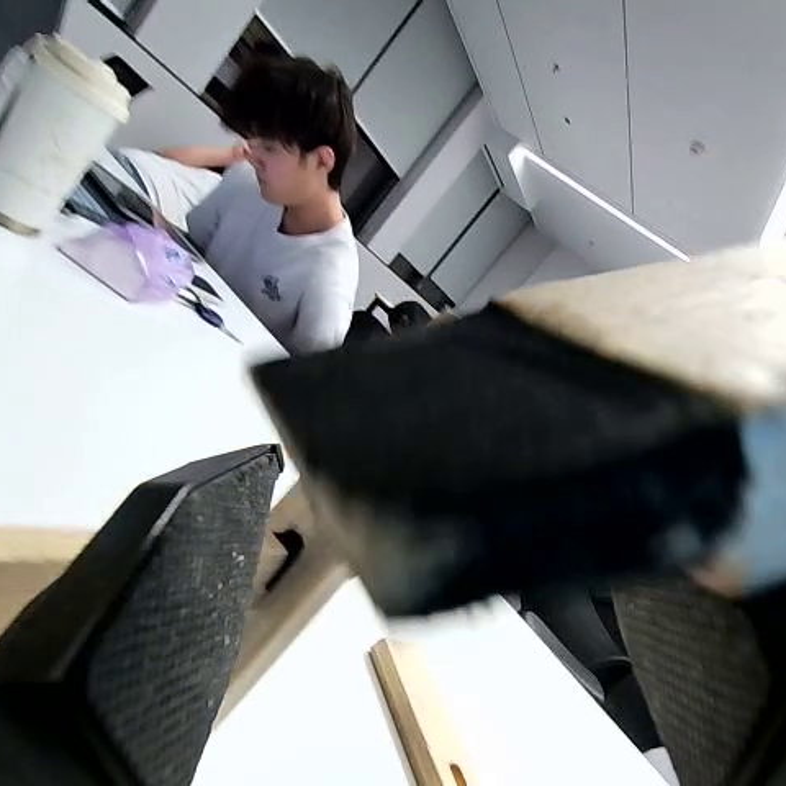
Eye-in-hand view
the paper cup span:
7.3 inches
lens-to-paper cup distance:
18.3 inches
